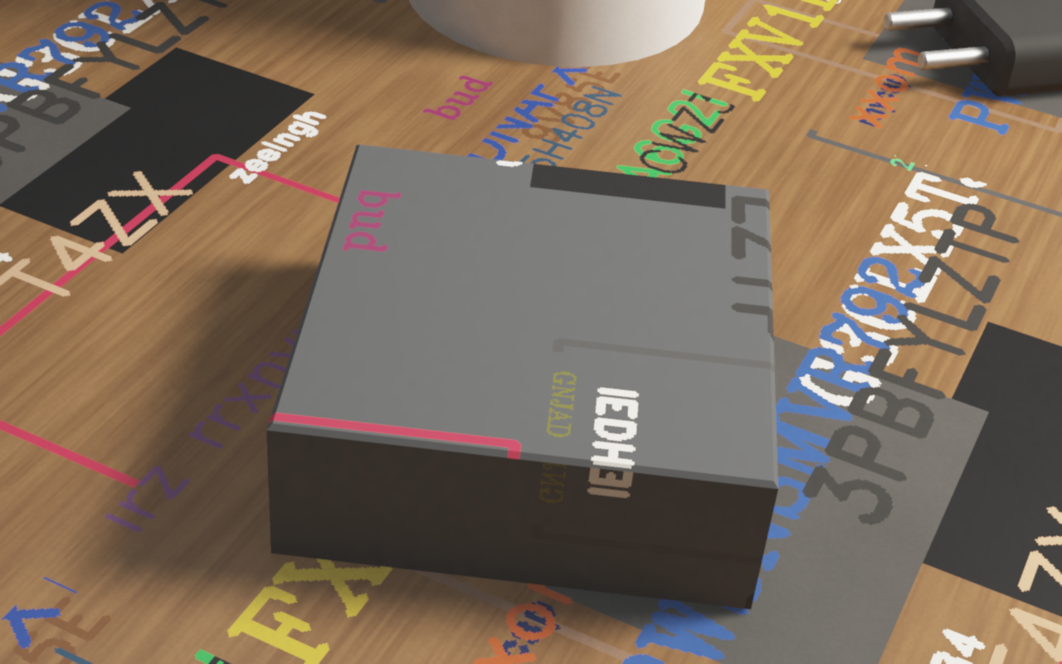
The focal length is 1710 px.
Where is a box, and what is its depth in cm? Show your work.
Position in the image: (534, 380)
Endpoints: (294, 345), (775, 401)
Apparent size = √((775 − 294)² + (401 − 345)²) = 484 px
Real size ≈ 7.8 cm
Depth = focal length × real size / apparent size = 1710 × 7.8 / 484 = 27.6 cm
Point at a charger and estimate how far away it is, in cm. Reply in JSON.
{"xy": [994, 41], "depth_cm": 40.2}
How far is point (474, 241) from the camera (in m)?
0.299
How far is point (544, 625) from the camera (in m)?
0.270
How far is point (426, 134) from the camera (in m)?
0.377
